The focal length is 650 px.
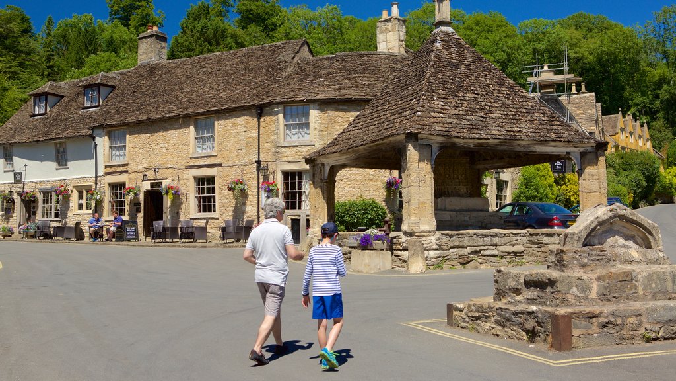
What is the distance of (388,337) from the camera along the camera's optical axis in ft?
24.4

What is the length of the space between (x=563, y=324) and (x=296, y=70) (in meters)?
22.1

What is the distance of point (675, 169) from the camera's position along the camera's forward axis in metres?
58.6

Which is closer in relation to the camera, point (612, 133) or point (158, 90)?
point (158, 90)

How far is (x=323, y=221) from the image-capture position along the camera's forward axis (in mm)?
18891

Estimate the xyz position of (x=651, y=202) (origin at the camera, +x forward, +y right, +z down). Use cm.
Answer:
(5288, 2553, 94)

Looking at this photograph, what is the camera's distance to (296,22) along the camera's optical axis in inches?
2346

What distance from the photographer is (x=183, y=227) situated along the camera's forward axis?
2584cm

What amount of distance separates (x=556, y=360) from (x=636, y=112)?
228 feet

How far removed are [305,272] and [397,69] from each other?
21.4m

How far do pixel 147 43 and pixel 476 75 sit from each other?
71.6ft

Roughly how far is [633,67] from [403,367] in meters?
63.5

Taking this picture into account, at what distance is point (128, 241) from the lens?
2778 centimetres

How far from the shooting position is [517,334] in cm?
715

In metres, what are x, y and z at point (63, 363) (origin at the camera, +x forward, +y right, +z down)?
(6.42, -2.71, 1.70)

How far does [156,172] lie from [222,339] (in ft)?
72.9

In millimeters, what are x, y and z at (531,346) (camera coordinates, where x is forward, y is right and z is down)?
(6828, 2028, 1640)

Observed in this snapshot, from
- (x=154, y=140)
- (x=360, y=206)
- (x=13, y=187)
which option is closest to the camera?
(x=360, y=206)

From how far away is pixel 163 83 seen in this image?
101ft

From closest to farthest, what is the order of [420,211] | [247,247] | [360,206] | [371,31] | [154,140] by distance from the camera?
[247,247] → [420,211] → [360,206] → [154,140] → [371,31]

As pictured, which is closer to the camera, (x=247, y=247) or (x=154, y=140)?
(x=247, y=247)

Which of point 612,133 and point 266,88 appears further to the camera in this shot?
point 612,133

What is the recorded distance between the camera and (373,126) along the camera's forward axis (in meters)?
16.7
